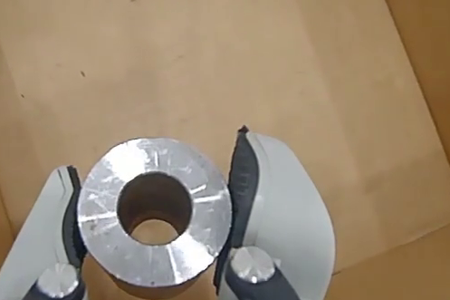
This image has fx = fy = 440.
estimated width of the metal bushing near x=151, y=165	3.8 cm.
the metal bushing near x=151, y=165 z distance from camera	11.3 cm.
